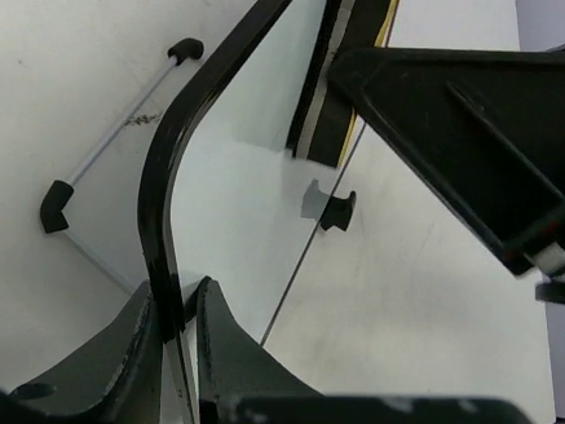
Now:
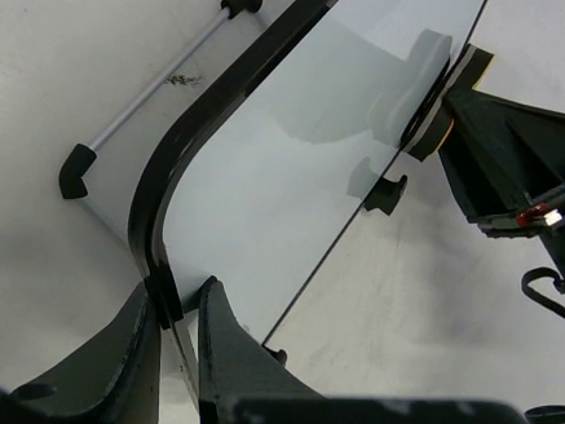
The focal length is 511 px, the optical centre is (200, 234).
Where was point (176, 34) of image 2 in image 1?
[131, 80]
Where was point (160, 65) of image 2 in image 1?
[122, 108]
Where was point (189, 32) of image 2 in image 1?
[142, 76]
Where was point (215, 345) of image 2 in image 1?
on the gripper
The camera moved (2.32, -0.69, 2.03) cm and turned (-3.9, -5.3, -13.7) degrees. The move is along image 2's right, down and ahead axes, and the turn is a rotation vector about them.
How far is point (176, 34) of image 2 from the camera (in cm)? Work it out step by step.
Match in image 1: (131, 80)
Lens distortion: small
Without the rotation = (131, 80) rotated by (3.9, 5.3, 13.7) degrees = (220, 36)
Parallax in x = 220 - 176 = 44 px
Pixels from centre = 220 - 200 = 20 px
Depth = (focal length * move right - pixels from centre * move ahead) / parallax = (511 * 2.32 - 20 * 2.03) / 44 = (1185.52 - 40.6) / 44 = 1144.92 / 44 = 26.0 cm
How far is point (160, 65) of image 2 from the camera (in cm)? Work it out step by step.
Match in image 1: (122, 108)
Lens distortion: small
Without the rotation = (122, 108) rotated by (3.9, 5.3, 13.7) degrees = (205, 62)
Parallax in x = 205 - 160 = 45 px
Pixels from centre = 205 - 200 = 5 px
Depth = (focal length * move right - pixels from centre * move ahead) / parallax = (511 * 2.32 - 5 * 2.03) / 45 = (1185.52 - 10.15) / 45 = 1175.37 / 45 = 26.1 cm
